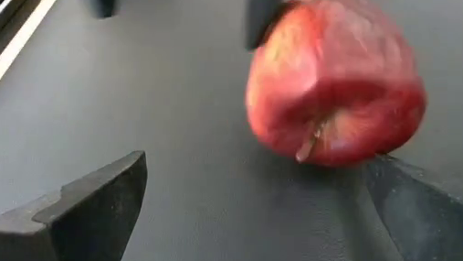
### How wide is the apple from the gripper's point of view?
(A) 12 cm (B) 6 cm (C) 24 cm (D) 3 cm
(B)

